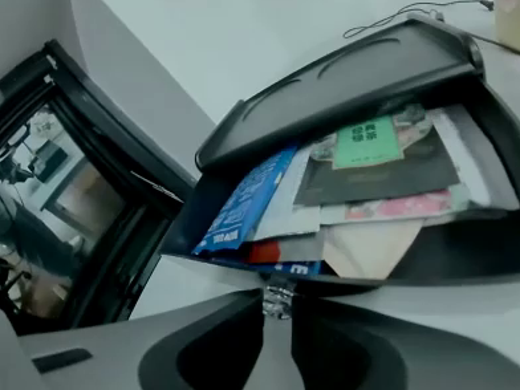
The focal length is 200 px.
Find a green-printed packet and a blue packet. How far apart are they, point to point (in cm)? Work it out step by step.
Green-printed packet: at (377, 146), depth ≈ 10.2 cm
Blue packet: at (243, 196), depth ≈ 14.3 cm
Gap across the image ≈ 8.4 cm
Depth gap = 14.3 - 10.2 = 4.1 cm
Total distance = √(gap across the image² + depth gap²) = √(8.4² + 4.1²) = 9.3 cm
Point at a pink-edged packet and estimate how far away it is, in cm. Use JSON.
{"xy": [405, 208], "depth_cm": 7.9}
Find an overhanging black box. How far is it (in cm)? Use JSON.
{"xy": [350, 78], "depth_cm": 13.1}
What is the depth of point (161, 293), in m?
0.227
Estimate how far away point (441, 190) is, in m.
0.073
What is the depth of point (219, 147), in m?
0.202
